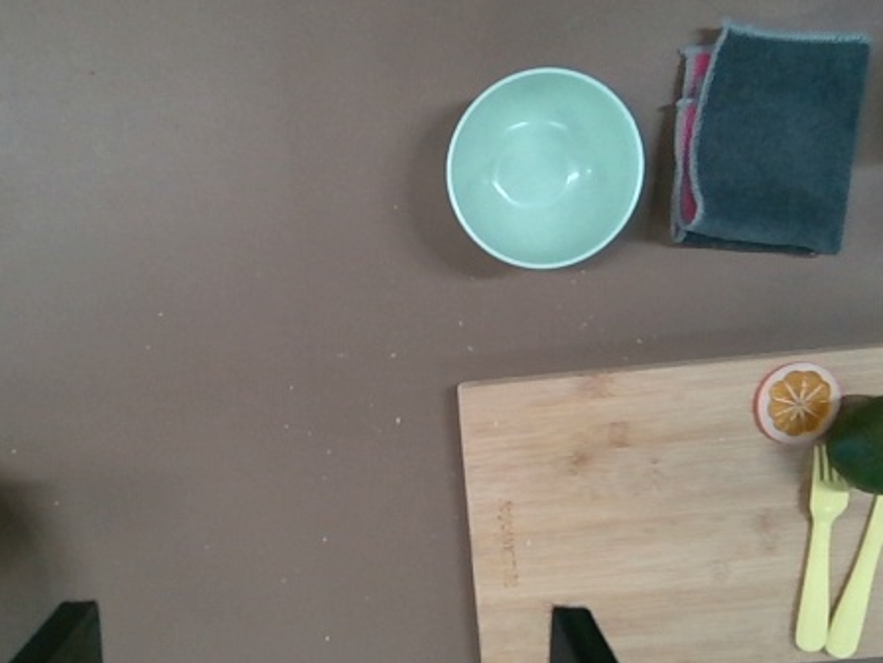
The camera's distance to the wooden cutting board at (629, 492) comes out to 54.1 centimetres.
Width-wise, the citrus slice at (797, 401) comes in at 5.6 centimetres.
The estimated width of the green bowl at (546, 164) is 11.8 centimetres.
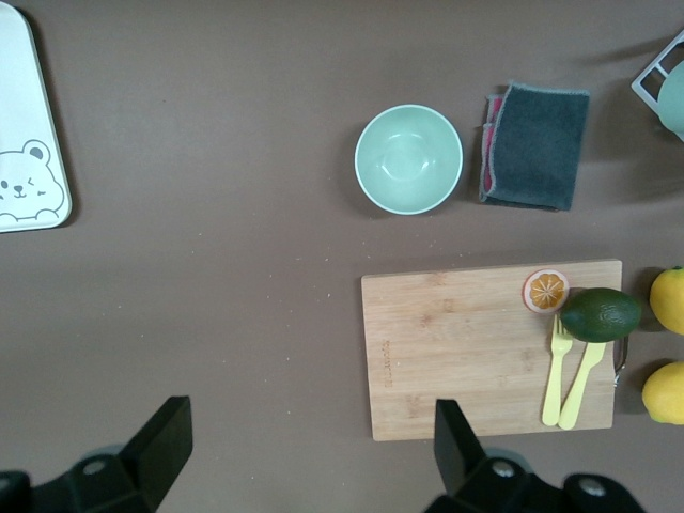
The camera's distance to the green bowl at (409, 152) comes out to 49.3 centimetres.
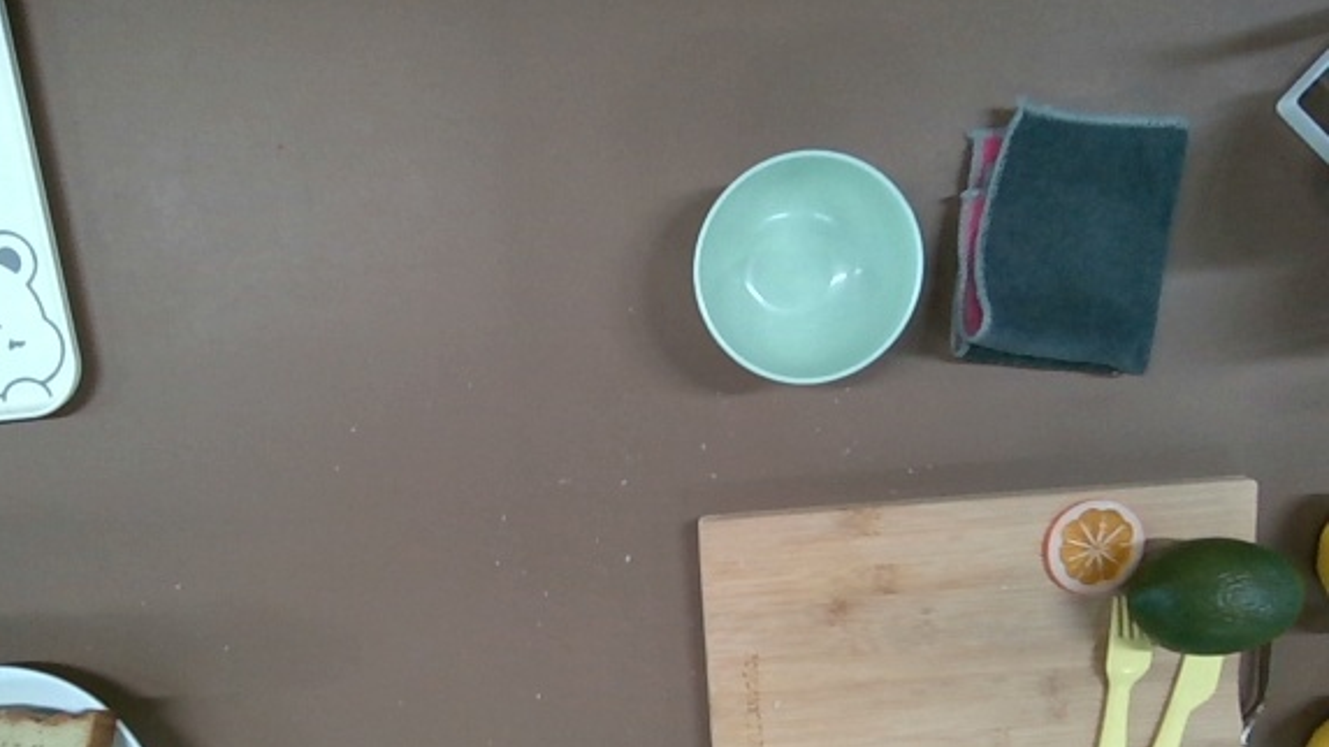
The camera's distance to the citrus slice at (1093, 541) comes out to 52.5 centimetres.
